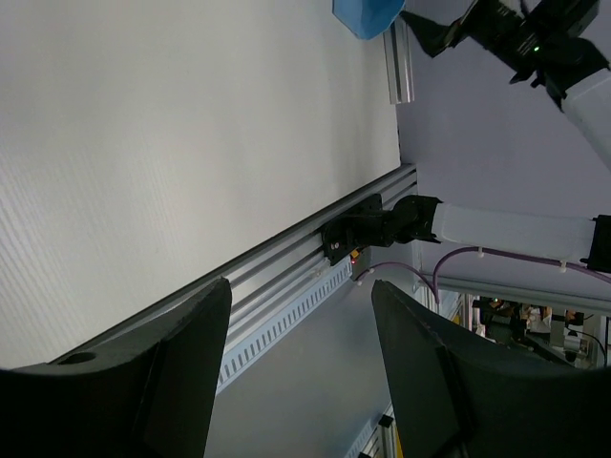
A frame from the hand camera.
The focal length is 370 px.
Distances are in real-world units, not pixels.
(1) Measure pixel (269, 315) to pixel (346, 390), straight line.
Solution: Pixel (269, 315) and pixel (346, 390) sit about 286mm from each other.
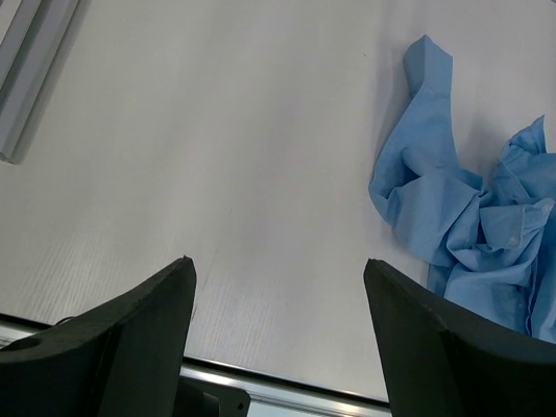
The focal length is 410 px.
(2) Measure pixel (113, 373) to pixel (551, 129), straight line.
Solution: Pixel (113, 373) and pixel (551, 129) sit about 763mm from each other.
